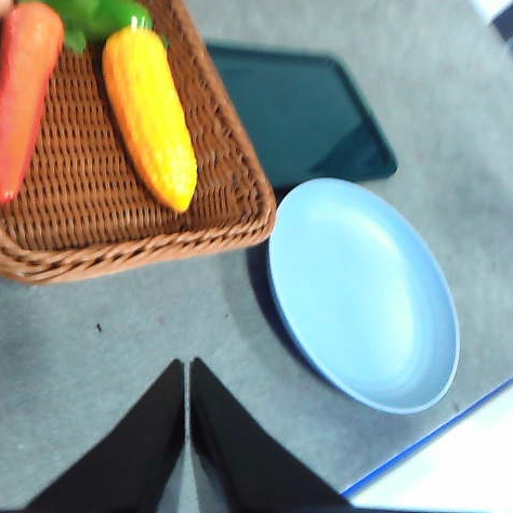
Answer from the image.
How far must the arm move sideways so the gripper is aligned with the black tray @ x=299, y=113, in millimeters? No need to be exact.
Right by 112 mm.
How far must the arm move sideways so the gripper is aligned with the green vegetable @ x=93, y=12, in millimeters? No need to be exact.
Left by 70 mm.
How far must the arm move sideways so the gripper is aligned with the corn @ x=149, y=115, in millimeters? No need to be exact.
Left by 27 mm.
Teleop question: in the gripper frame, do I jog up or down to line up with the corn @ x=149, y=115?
Up.
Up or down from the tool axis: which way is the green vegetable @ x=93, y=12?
Up.
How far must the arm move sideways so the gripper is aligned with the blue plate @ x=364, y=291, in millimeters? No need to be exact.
Right by 156 mm.
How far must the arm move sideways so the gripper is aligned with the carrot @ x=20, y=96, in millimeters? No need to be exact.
Left by 103 mm.
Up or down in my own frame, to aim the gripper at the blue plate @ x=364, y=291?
Down.
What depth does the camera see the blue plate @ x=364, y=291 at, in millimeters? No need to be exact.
438 mm.
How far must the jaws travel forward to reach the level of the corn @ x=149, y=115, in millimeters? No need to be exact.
239 mm.
